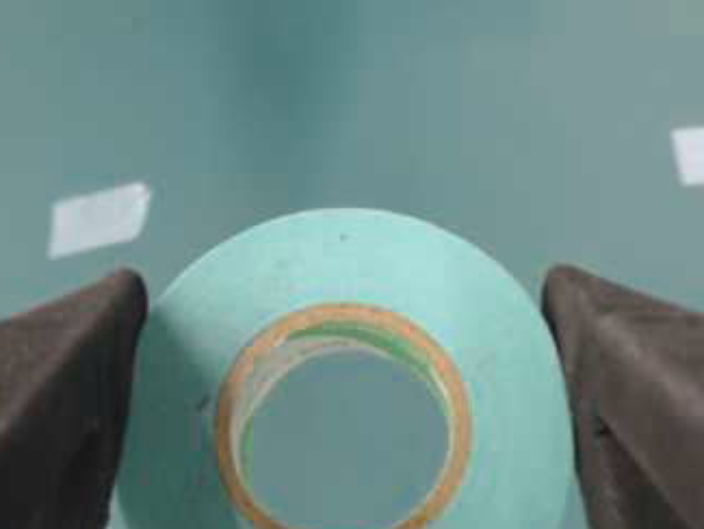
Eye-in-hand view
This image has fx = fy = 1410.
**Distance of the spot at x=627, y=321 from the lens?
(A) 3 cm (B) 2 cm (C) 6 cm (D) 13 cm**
D

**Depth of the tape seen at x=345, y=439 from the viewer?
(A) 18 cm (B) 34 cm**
B

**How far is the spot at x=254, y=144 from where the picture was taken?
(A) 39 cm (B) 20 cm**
A

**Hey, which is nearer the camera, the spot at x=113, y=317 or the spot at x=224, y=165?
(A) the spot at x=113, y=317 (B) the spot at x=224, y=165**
A

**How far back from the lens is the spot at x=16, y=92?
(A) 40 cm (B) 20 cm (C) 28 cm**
A

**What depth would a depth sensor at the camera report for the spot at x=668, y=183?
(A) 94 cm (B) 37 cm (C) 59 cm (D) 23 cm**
B

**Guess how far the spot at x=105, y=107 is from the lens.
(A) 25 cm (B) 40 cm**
B

